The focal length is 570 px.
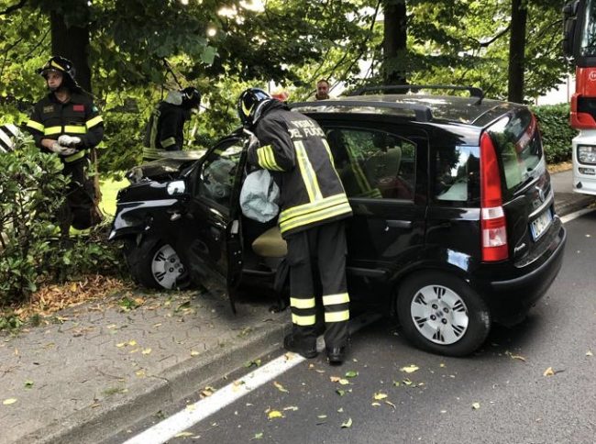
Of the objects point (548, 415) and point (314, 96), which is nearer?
point (548, 415)

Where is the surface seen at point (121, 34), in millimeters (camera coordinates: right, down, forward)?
(-1657, -1760, 5395)

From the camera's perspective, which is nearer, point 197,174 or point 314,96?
point 197,174

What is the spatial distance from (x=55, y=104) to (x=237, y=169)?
2588 mm

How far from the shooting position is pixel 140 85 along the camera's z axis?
8.55 metres

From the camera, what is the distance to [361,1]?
460 inches

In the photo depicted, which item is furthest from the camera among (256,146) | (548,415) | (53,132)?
(53,132)

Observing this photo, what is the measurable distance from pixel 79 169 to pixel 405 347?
388cm

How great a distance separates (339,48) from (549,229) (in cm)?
607

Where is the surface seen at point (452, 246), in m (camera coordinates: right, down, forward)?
(0.96, 0.15, 3.57)

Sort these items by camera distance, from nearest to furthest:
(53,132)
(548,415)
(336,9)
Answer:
(548,415) < (53,132) < (336,9)

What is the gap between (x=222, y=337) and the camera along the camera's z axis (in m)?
4.05

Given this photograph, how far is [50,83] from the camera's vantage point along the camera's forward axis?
5.53 metres

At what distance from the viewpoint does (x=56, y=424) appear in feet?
9.89

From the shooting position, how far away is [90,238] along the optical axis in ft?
18.0

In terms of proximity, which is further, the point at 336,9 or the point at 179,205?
the point at 336,9

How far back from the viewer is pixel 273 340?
4.14m

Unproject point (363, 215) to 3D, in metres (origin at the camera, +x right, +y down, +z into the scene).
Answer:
(0.45, -0.05, 3.90)

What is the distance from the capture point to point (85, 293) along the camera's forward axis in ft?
16.8

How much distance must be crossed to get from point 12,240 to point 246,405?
2.57 metres

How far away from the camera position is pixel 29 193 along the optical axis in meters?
4.68

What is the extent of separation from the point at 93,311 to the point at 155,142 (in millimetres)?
3439

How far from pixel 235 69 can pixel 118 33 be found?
129 inches
